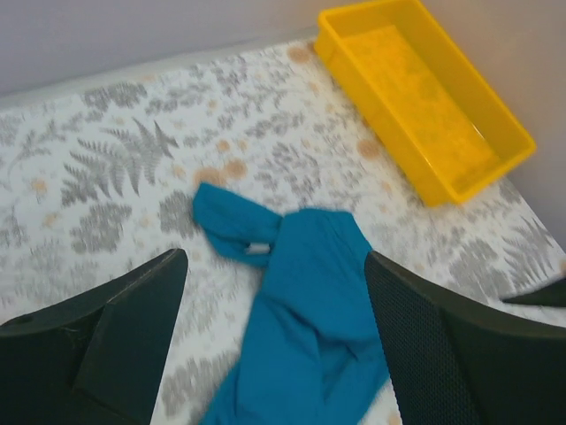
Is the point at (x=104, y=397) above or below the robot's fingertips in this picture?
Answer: In the picture, the point at (x=104, y=397) is below the robot's fingertips.
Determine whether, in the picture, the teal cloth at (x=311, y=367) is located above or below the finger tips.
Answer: The teal cloth at (x=311, y=367) appears below the finger tips in the picture.
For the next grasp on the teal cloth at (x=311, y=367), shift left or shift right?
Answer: The answer is right.
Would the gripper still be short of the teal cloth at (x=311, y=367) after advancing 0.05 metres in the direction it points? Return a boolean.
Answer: False
